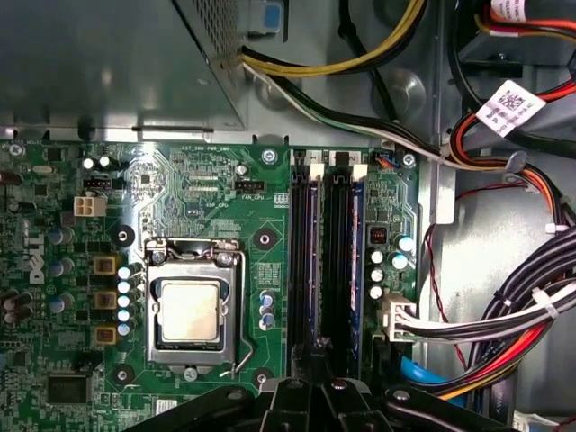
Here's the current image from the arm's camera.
Prompt: need width of the CPU socket located at (194, 276)
(in centimetres) A rough figure will do. Just the number.
Response: 5

